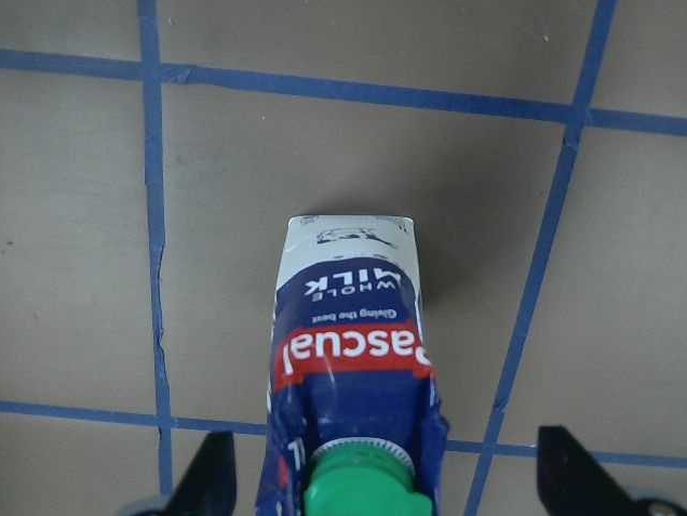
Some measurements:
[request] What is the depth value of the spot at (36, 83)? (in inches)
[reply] About 10.8 in.
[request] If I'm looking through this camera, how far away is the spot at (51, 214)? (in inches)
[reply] About 11.9 in.
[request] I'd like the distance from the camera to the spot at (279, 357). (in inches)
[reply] About 6.0 in.
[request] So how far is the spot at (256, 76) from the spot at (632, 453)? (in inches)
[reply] About 14.4 in.
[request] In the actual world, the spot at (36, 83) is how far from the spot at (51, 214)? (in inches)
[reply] About 2.9 in.
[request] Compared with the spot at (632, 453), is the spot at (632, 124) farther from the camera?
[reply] No.
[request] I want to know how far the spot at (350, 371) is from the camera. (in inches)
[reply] About 5.6 in.
